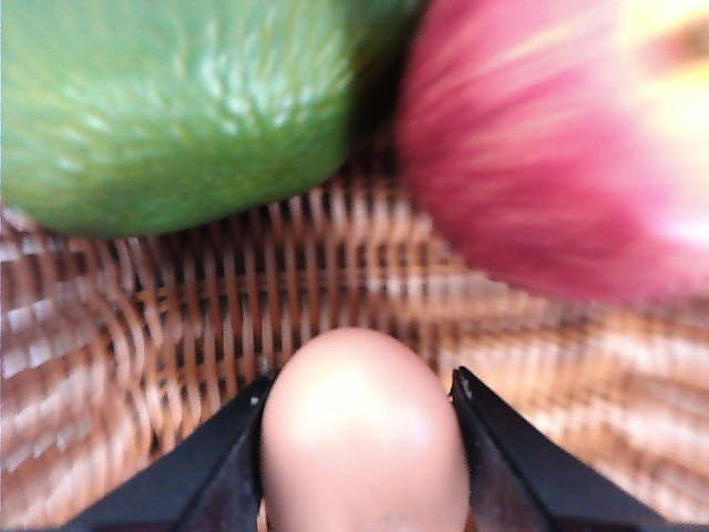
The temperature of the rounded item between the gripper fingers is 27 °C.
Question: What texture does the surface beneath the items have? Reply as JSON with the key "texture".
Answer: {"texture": "woven"}

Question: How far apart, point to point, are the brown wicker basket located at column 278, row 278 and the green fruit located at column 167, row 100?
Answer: ~6.6cm.

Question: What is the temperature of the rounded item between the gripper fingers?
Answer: 27 °C

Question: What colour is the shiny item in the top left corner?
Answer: Green

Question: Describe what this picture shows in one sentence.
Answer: A smooth, egg-shaped object sits between two dark gripper fingers over a wicker basket, with a shiny green item and a red, apple-like fruit close by.

